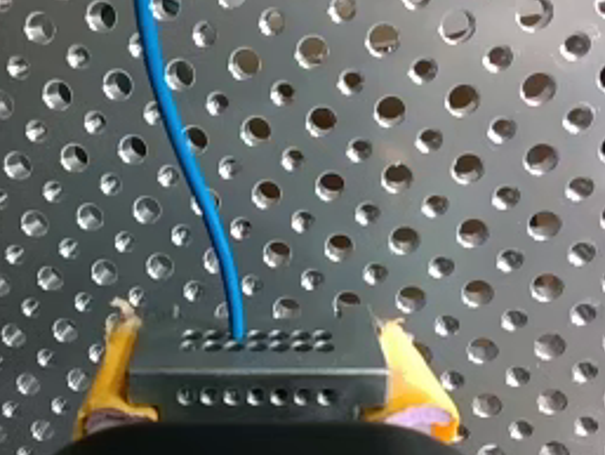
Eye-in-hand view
**Question:** Which has the larger distance to the camera, the surface at (236, 432) or the surface at (502, 50)?
**Answer:** the surface at (502, 50)

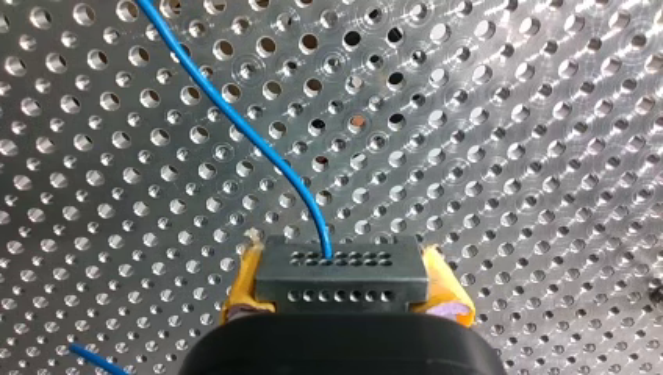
**Question:** Which has the larger distance to the camera, the surface at (268, 103) or the surface at (560, 328)?
**Answer:** the surface at (560, 328)

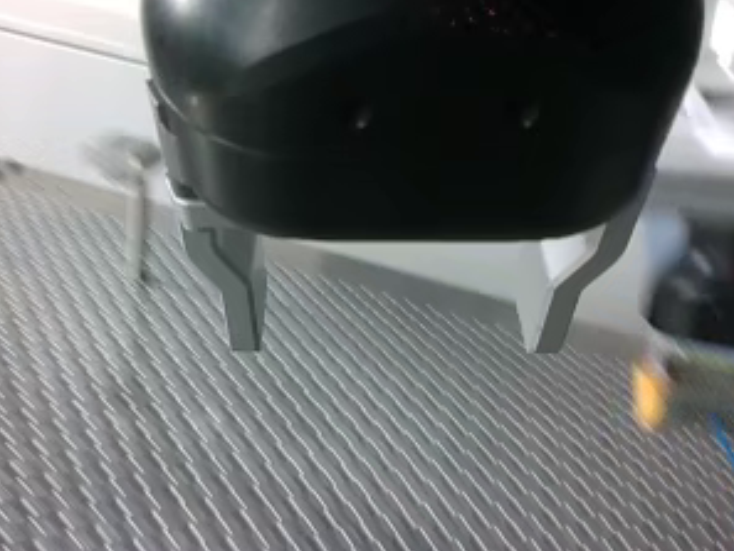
**Question:** Which has the larger distance to the camera, the surface at (458, 515) or the surface at (55, 8)?
**Answer:** the surface at (55, 8)

